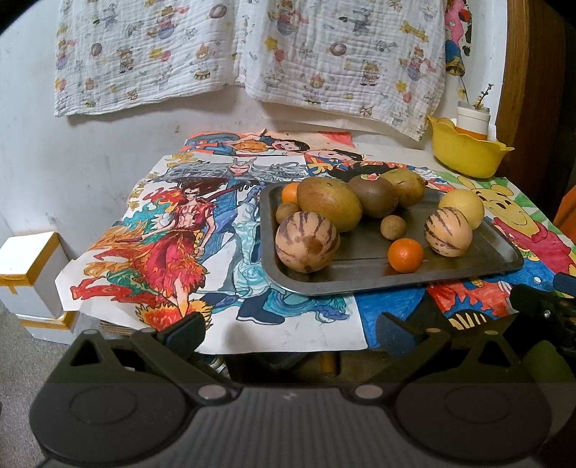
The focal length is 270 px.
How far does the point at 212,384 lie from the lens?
6.1 centimetres

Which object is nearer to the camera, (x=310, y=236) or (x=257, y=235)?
(x=310, y=236)

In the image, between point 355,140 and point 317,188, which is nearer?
point 317,188

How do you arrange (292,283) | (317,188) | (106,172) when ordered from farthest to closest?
(106,172) → (317,188) → (292,283)

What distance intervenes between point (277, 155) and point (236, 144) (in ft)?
0.33

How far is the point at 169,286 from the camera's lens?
209mm

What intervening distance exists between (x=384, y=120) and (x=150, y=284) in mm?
576

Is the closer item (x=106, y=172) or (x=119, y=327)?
(x=119, y=327)

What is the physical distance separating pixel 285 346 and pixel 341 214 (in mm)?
137

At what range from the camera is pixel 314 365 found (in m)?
0.16

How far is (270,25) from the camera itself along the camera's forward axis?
369mm

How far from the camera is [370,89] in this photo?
49.7 centimetres

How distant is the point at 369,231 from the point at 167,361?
25.5 centimetres

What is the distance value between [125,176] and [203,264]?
1.798 ft

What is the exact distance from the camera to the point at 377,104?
20.30 inches

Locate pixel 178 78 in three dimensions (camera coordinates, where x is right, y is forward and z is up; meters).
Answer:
(-0.241, 0.449, 0.368)

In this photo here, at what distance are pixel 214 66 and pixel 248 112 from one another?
5.47 inches

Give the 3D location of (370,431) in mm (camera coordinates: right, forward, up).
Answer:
(16, 43, -37)

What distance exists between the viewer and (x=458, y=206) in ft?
0.89

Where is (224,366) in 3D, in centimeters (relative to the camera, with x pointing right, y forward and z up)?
(-4.3, 15.8, -7.6)

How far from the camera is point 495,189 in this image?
451 mm

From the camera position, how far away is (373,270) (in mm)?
233

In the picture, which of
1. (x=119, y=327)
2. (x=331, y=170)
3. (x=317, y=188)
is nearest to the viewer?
(x=119, y=327)
